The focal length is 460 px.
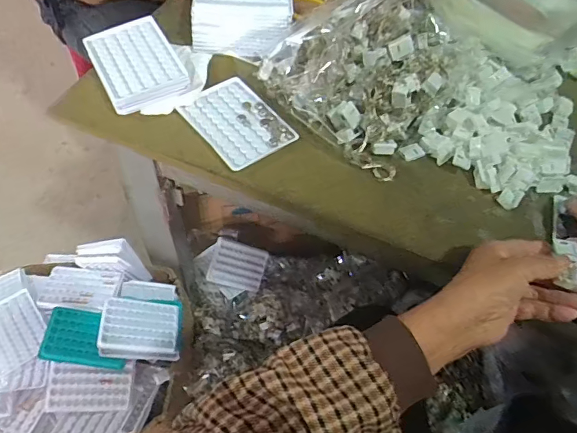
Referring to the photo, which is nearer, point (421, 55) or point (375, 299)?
point (421, 55)

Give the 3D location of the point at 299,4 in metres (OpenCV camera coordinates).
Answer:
(0.016, -0.309, 0.666)

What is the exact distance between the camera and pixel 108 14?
0.853m

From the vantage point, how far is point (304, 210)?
521 millimetres

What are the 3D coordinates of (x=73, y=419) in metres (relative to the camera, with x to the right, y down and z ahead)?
(-0.339, 0.320, 0.723)

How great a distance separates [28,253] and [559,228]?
3.916ft

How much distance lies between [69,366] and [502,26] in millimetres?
832

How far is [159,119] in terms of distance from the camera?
0.560 m

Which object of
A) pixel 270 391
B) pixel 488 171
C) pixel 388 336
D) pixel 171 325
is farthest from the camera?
pixel 171 325

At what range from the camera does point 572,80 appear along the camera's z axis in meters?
0.652

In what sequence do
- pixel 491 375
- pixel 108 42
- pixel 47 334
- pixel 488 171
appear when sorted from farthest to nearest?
pixel 491 375 → pixel 47 334 → pixel 108 42 → pixel 488 171

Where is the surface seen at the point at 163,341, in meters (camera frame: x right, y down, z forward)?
(-0.215, 0.214, 0.787)

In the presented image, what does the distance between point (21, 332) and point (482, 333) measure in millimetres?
717

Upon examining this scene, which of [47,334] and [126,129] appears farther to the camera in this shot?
[47,334]

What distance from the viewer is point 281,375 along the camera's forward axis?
1.105ft

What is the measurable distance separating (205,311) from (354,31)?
0.752 metres

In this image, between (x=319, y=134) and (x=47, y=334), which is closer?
(x=319, y=134)

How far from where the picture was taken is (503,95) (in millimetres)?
587

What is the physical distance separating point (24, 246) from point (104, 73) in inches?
32.90

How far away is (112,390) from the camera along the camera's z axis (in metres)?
0.747

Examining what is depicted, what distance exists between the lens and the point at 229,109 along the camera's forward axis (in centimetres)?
56.1

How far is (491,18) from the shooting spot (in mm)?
678

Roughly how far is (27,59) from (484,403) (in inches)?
75.88
